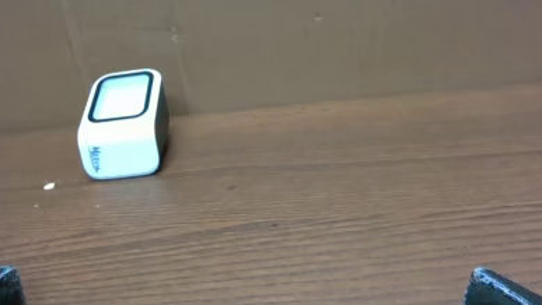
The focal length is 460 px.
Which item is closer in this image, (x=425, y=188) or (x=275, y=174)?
(x=425, y=188)

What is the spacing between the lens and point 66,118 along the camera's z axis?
67.5 centimetres

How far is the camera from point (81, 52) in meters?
0.62

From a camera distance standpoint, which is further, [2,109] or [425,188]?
[2,109]

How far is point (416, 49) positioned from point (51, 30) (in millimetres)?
499

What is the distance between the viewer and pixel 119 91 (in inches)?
20.97

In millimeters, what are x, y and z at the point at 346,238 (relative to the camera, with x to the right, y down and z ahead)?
(62, 71, 386)

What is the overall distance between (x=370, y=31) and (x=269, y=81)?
0.487ft

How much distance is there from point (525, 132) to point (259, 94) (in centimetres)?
32.5

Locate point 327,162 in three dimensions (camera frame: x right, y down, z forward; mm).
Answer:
(59, 11, 492)

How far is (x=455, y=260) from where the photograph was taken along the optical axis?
0.35 metres

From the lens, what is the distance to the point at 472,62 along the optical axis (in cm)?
59.9

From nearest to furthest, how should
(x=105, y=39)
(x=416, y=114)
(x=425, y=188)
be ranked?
1. (x=425, y=188)
2. (x=416, y=114)
3. (x=105, y=39)

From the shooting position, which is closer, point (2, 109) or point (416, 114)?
point (416, 114)

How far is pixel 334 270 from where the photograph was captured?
1.166 feet

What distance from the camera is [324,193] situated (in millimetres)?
443

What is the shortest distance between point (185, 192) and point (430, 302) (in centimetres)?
25.8

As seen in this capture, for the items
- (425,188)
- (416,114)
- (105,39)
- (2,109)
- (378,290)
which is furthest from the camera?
(2,109)

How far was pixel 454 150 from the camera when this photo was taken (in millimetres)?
485

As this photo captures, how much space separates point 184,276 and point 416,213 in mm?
204

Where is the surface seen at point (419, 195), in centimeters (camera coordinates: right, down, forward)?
(13.4, 3.8, 42.4)

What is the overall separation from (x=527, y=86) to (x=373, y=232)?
358 millimetres

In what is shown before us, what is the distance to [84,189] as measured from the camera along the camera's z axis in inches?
19.88
